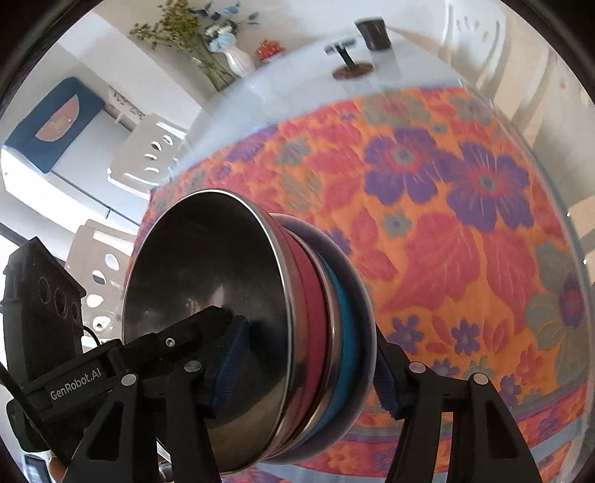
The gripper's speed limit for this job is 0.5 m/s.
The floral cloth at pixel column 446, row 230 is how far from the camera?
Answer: The image puts the floral cloth at pixel column 446, row 230 at a depth of 16.6 centimetres.
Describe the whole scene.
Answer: A black two-fingered gripper is at a stack of nested bowls, with a shiny metal one at the front and colored ones behind it. The table has a bright orange cloth with purple and pink flowers. Light plastic chairs stand around it, and there are flowers in a vase in the background.
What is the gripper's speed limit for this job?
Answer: The speed limit is 0.5 m/s.
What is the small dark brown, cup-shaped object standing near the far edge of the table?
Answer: A small dark cup
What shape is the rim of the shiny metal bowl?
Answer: Round
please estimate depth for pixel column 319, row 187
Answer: From the lens, pixel column 319, row 187 is about 24.6 centimetres away.
